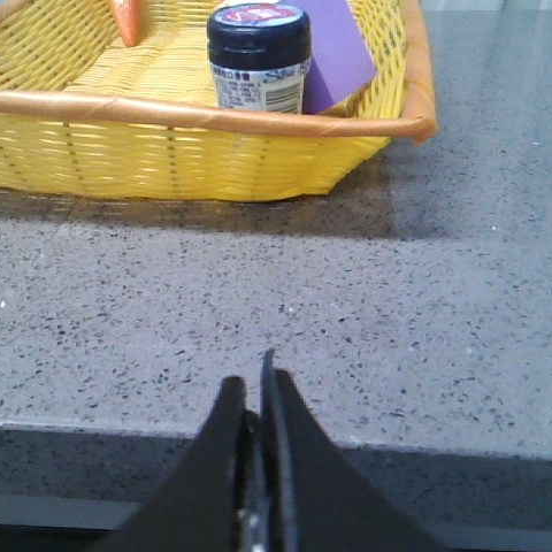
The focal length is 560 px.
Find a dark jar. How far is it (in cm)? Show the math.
Location: (259, 52)
Opposite edges: (208, 58), (309, 58)
Size in the image = 309 - 208 = 101 px
Actual size ≈ 4.6 cm
Distance = focal length × actual size / size in the image = 560 × 4.6 / 101 = 25.5 cm
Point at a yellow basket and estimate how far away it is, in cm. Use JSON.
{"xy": [148, 151], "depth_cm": 25.1}
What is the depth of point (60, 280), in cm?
24.3
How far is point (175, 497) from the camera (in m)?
0.073
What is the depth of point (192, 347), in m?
0.207
